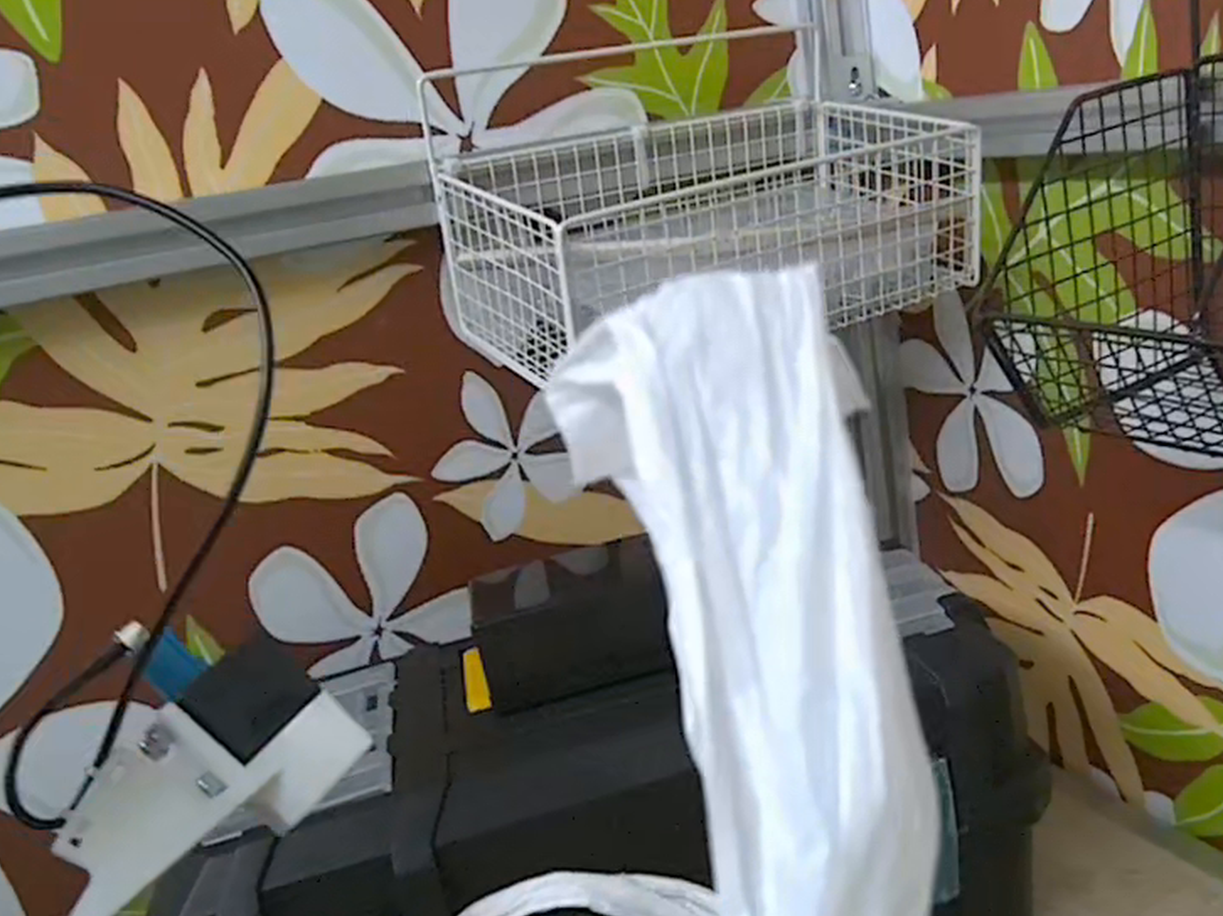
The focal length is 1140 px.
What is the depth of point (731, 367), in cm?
10.8
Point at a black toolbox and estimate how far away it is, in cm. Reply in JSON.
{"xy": [541, 765], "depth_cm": 50.1}
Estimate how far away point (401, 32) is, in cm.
59.9
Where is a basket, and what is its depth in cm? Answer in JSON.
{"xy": [801, 155], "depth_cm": 72.8}
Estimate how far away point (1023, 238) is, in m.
0.672
